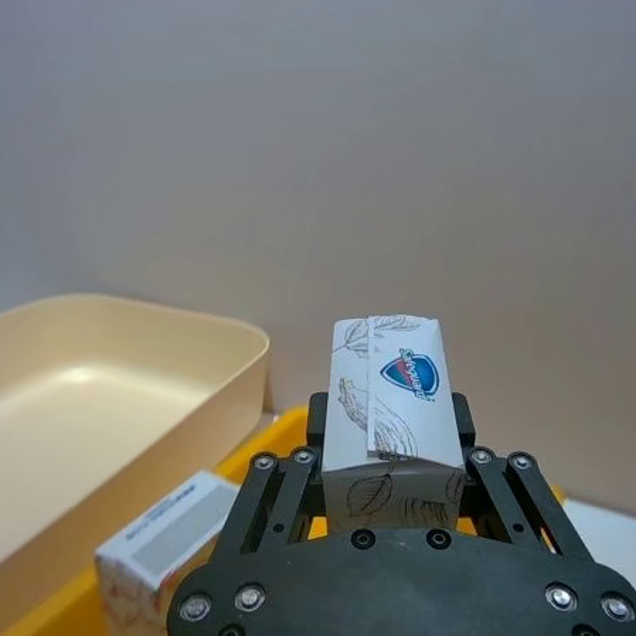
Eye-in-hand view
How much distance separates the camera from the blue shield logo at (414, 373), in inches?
6.1 in
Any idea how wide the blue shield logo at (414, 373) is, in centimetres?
1.4 cm
